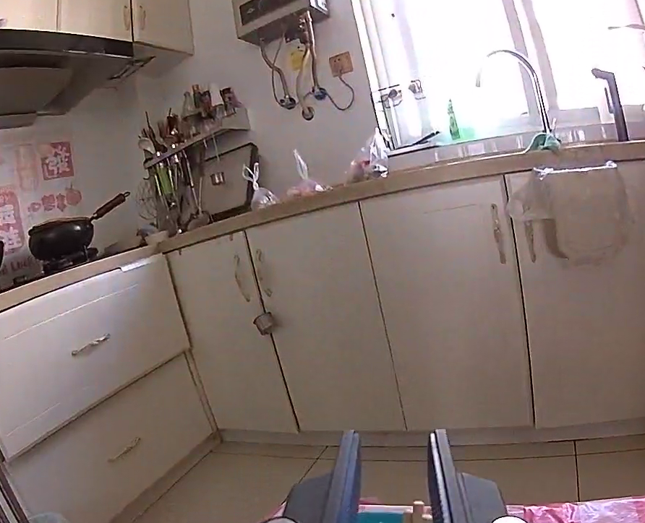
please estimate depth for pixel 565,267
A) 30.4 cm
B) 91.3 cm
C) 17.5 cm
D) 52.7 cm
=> B
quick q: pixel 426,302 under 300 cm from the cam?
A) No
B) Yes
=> B
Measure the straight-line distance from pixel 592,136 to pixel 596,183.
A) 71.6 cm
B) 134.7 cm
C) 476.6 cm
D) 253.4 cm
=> A
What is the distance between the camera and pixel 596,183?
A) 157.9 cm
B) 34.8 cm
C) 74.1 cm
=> C
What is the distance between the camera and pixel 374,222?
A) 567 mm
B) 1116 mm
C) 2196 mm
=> B
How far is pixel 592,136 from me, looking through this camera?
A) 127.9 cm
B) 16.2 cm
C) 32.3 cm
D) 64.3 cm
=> A
